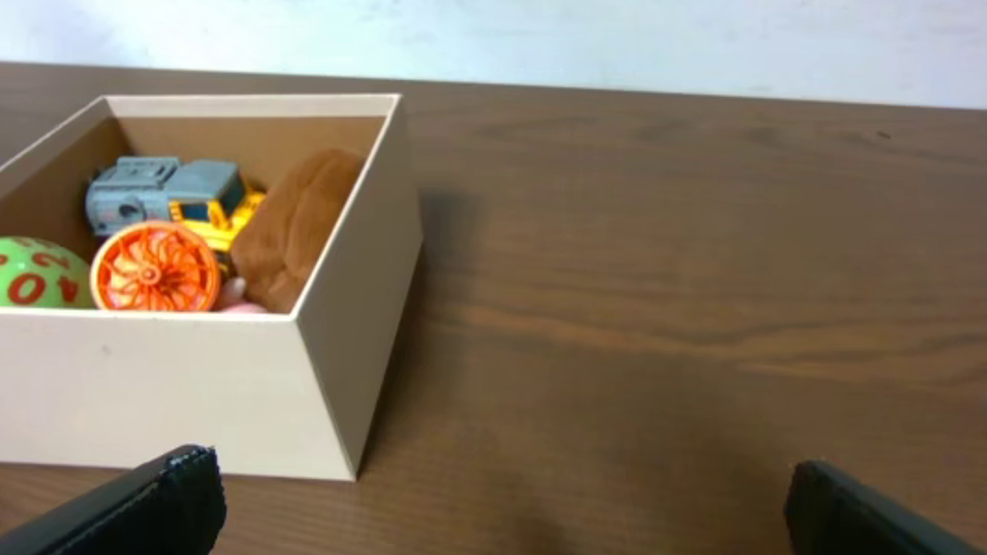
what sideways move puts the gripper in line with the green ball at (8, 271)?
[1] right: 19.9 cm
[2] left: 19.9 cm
2
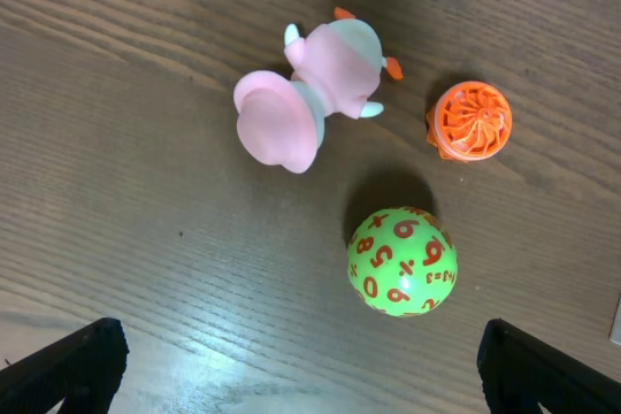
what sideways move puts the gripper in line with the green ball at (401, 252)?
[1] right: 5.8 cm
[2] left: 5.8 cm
1
